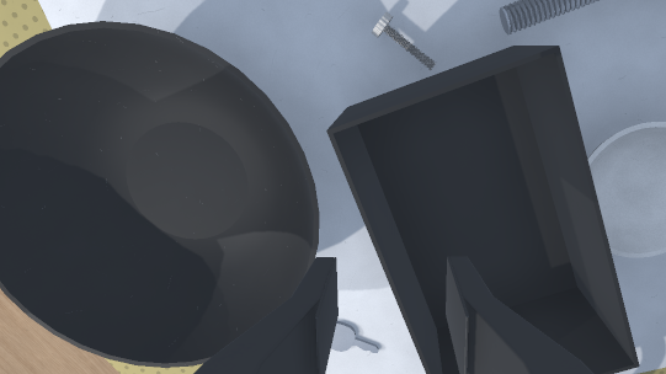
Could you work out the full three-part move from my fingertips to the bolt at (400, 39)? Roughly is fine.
Right by 1 cm; up by 8 cm; forward by 15 cm.
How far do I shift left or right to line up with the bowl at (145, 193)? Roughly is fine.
Left by 16 cm.
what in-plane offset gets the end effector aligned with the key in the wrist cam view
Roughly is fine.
Left by 3 cm; down by 12 cm.
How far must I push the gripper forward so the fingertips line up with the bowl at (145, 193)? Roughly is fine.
16 cm.
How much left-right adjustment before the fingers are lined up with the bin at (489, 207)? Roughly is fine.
Right by 6 cm.
